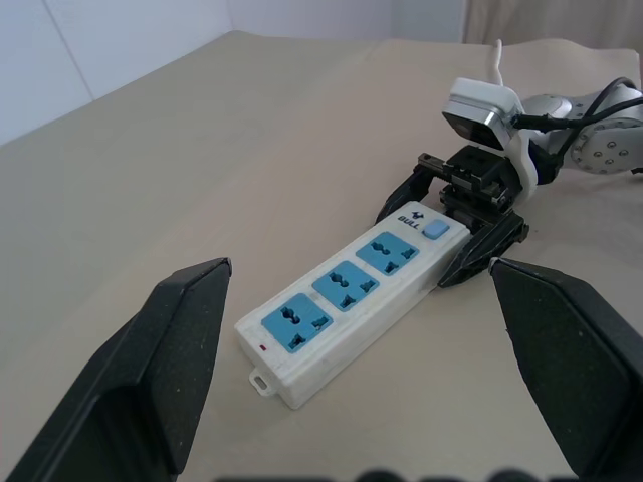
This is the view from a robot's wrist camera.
Operator: 10 cm — is the surface at (471, 451) closer than that to the camera?
(1) Yes
(2) No
Robot: (2)
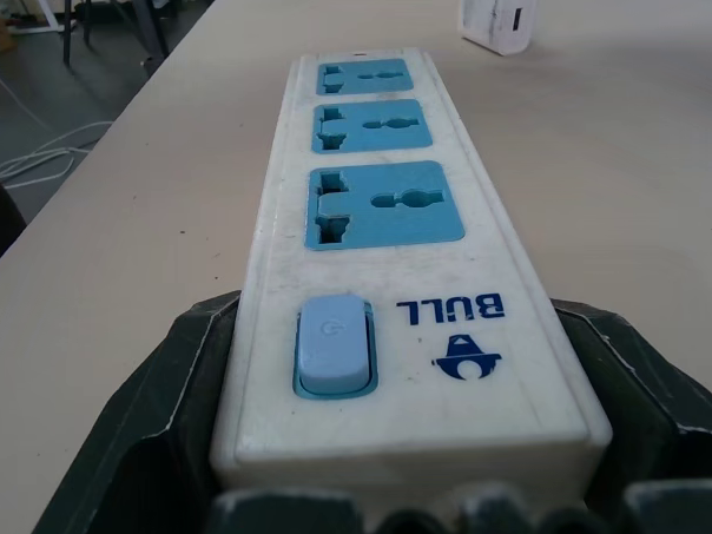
Operator: 5 cm — is the surface at (531, 474) closer than that to the camera?
(1) No
(2) Yes
Robot: (1)
